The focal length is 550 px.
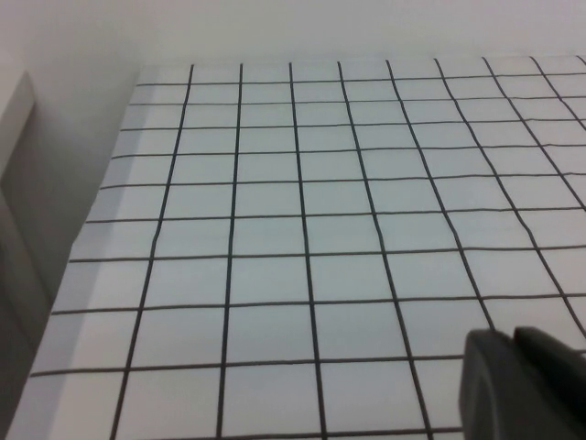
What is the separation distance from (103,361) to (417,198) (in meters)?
0.291

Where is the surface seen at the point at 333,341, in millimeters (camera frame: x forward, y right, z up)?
(364, 29, -75)

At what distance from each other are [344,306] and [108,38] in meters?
0.417

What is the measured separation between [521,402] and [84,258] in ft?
1.266

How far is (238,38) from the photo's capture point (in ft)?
2.041

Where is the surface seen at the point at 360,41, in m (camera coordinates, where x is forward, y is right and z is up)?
(0.637, 0.082, 0.213)

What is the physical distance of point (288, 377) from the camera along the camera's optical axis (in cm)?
34.2

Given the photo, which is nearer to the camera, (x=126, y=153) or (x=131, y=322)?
(x=131, y=322)

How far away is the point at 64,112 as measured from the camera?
0.660 metres

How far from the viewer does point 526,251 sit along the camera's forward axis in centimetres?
43.9

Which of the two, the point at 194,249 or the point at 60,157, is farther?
the point at 60,157

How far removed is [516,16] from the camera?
635mm

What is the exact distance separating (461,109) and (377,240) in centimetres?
23.2

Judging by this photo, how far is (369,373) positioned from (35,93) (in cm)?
51.4

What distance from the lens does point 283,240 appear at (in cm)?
44.0

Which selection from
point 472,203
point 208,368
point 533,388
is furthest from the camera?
point 472,203

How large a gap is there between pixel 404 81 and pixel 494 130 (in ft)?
0.443

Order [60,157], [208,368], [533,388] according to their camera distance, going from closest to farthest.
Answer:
[533,388] < [208,368] < [60,157]

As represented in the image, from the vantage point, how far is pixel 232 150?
0.539 m

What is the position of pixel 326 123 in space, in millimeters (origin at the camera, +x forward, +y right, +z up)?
(586, 40, 111)

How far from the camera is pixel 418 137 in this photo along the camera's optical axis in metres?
0.553

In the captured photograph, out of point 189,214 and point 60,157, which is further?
point 60,157

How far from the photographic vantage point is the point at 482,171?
507mm
